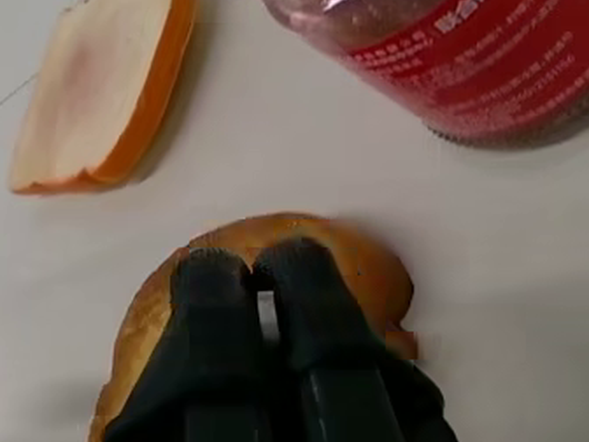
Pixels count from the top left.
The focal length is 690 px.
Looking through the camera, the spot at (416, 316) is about 7 inches away.
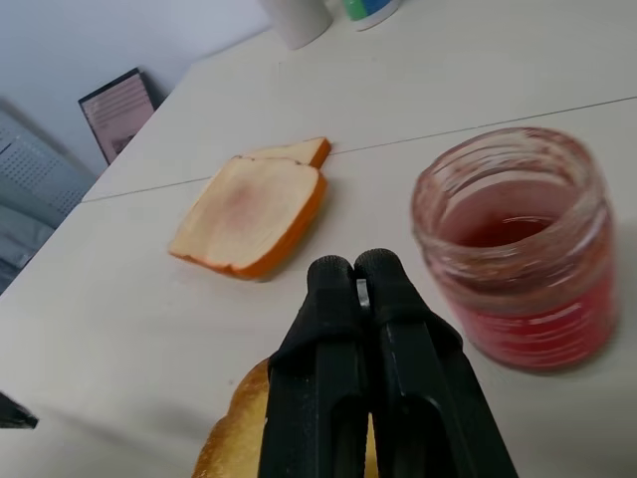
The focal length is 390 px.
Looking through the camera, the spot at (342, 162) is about 13 inches away.
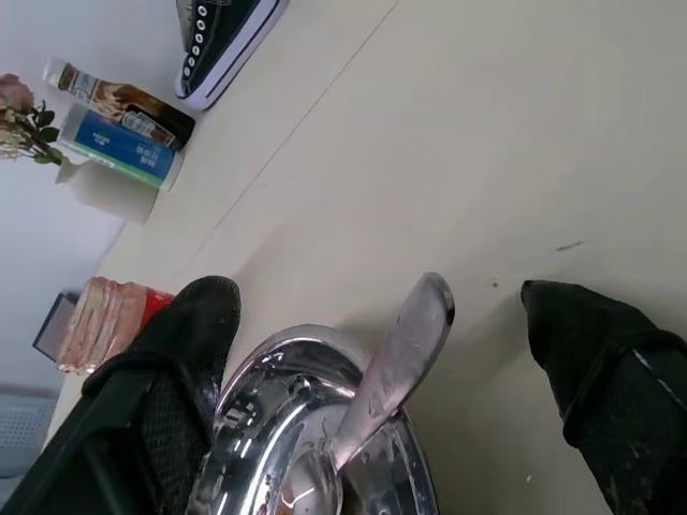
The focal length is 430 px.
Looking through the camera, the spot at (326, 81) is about 11 inches away.
